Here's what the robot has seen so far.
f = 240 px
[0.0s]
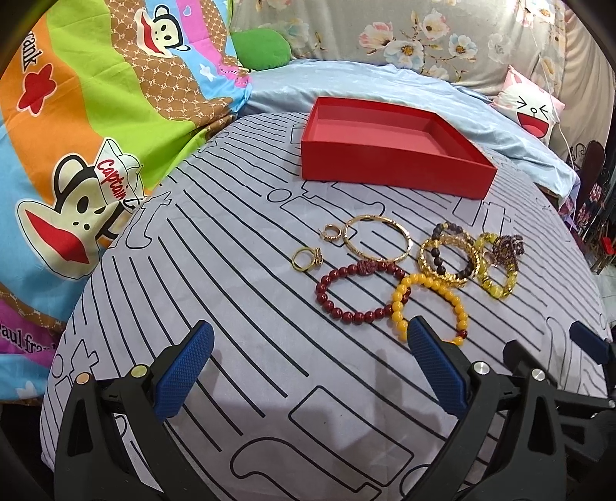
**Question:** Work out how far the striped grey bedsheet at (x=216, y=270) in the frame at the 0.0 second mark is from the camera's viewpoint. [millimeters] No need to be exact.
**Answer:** approx. 182 mm

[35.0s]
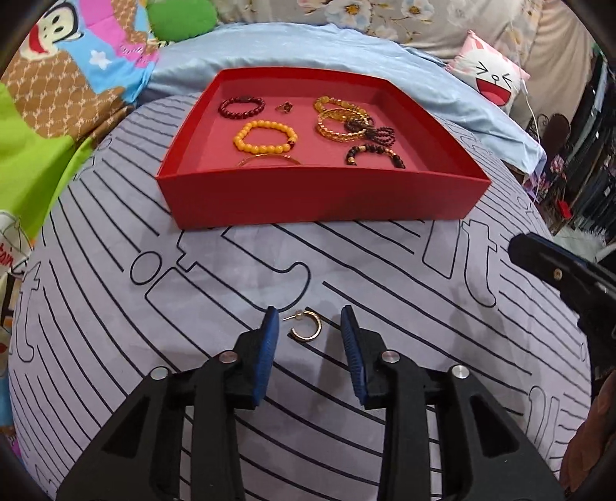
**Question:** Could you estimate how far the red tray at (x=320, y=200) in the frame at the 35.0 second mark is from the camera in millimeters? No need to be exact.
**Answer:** approx. 145 mm

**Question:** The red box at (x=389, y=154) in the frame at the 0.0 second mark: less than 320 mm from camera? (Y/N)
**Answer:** Y

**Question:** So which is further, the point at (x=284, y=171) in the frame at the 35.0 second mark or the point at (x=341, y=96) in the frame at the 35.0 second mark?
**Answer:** the point at (x=341, y=96) in the frame at the 35.0 second mark

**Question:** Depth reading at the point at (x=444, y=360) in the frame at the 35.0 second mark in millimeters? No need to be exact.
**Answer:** approx. 121 mm

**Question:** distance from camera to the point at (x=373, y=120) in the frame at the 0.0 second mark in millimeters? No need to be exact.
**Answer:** approx. 400 mm

